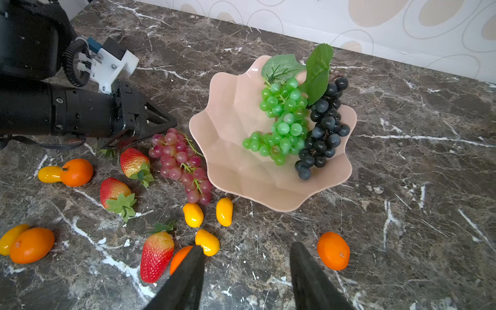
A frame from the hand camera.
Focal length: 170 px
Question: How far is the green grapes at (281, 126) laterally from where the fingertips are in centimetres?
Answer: 5.4 cm right.

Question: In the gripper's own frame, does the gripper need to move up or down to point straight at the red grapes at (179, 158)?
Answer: Down.

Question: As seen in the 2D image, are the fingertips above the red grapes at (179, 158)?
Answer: No.

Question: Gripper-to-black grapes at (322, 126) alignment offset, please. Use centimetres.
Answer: 11.0 cm right, then 0.8 cm up.

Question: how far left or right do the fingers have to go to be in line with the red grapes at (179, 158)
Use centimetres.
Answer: 10.6 cm left.

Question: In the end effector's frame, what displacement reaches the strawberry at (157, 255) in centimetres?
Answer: 11.8 cm left, then 12.8 cm down, then 8.8 cm forward.

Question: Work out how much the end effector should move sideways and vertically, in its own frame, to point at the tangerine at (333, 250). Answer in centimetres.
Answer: 11.6 cm right, then 12.6 cm down.

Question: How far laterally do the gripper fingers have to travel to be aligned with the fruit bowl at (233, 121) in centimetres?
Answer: 2.3 cm left.

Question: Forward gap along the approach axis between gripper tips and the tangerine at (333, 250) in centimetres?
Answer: 8.9 cm.

